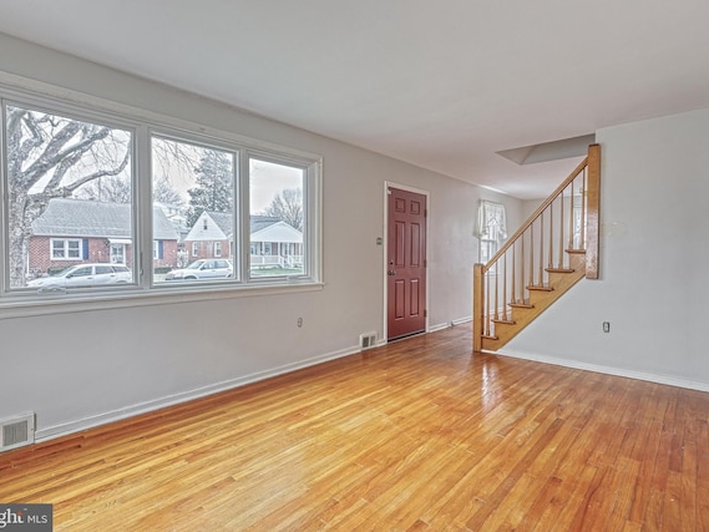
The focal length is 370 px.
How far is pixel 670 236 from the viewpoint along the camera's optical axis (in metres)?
3.43

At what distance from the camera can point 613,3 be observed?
189cm

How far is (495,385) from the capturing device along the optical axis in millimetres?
3395

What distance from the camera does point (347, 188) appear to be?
4.43 metres

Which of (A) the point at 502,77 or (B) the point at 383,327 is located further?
(B) the point at 383,327

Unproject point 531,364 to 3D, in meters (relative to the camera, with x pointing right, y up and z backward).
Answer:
(1.95, -1.08, -4.05)

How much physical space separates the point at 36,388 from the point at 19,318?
1.52 feet

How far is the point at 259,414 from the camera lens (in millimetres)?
2838

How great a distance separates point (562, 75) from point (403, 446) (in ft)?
9.21

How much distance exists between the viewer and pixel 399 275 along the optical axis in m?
5.18

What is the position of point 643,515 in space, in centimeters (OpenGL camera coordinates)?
(134, -116, -169)

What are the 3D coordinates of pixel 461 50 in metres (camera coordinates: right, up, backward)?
(0.68, 1.37, -2.35)

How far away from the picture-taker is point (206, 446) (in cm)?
238

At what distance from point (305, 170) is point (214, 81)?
138 cm

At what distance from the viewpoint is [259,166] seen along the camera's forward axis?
369 cm

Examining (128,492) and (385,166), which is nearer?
(128,492)

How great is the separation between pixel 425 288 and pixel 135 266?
3.91 m

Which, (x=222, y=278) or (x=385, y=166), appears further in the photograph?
(x=385, y=166)

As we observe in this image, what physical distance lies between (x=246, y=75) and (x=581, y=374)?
408 cm

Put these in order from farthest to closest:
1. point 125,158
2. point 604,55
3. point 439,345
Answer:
point 439,345 → point 125,158 → point 604,55

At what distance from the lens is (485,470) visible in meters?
2.06

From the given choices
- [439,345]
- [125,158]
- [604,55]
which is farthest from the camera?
[439,345]

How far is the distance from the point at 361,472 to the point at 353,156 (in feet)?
11.4
